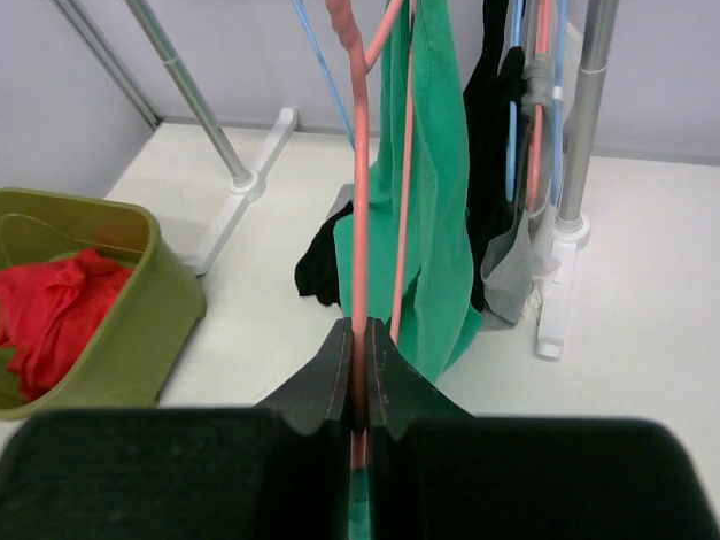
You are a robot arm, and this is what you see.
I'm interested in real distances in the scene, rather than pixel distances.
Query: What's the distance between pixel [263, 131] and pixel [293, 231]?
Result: around 27.0 cm
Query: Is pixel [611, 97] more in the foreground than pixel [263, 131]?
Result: yes
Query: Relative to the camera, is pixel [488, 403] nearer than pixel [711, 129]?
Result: yes
